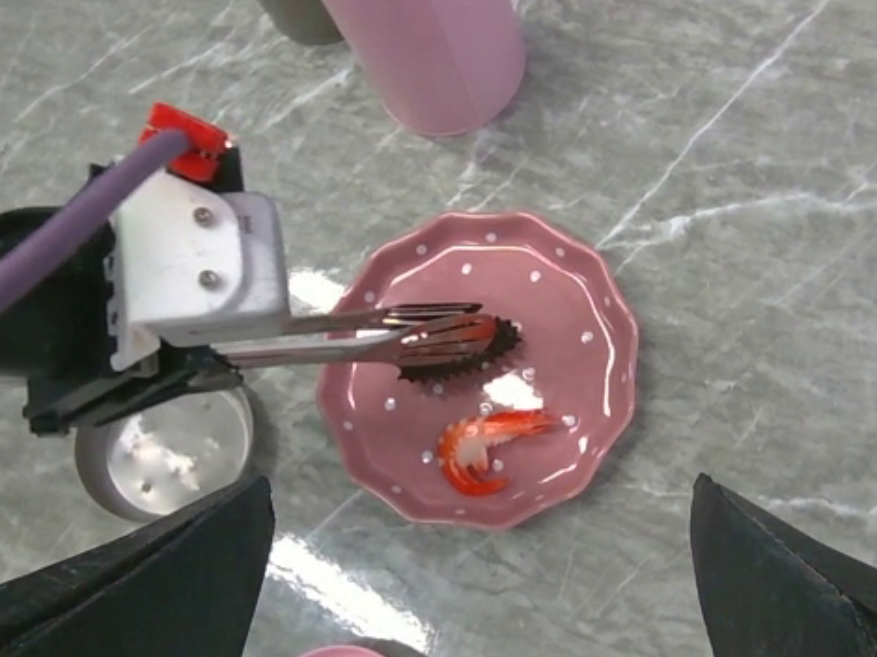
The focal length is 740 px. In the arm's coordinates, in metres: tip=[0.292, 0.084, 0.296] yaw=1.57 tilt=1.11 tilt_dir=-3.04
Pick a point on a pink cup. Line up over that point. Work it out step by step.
Pink cup: pixel (433, 30)
Going straight down, the gripper lands at: (602, 544)
Gap right in the image ≈ -0.074 m
Gap up in the image ≈ 0.274 m
Image right, in the arm's axes = (cos(yaw), sin(yaw)) = (cos(1.57), sin(1.57)) = (0.001, 1.000)
Image up, in the arm's axes = (-sin(yaw), cos(yaw)) = (-1.000, 0.001)
Move = gap right · image right + gap up · image up = -0.074 · (0.001, 1.000) + 0.274 · (-1.000, 0.001) = (-0.274, -0.074) m
Target = tip + move = (0.292, 0.084) + (-0.274, -0.074) = (0.018, 0.010) m
Length of the move = √((-0.274)² + (-0.074)²) = 0.284 m
Lined up before the move (within 0.02 m)? 0.284 ≥ 0.02, so no
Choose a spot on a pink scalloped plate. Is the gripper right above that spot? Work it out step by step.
Pink scalloped plate: pixel (502, 260)
Going straight down, the gripper lands at: (602, 544)
Gap right in the image ≈ -0.055 m
Gap up in the image ≈ 0.175 m
Image right, in the arm's axes = (cos(yaw), sin(yaw)) = (cos(1.57), sin(1.57)) = (0.001, 1.000)
Image up, in the arm's axes = (-sin(yaw), cos(yaw)) = (-1.000, 0.001)
Move = gap right · image right + gap up · image up = -0.055 · (0.001, 1.000) + 0.175 · (-1.000, 0.001) = (-0.175, -0.055) m
Target = tip + move = (0.292, 0.084) + (-0.175, -0.055) = (0.117, 0.029) m
Length of the move = √((-0.175)² + (-0.055)²) = 0.183 m
Lined up (within 0.02 m)? 0.183 ≥ 0.02, so no
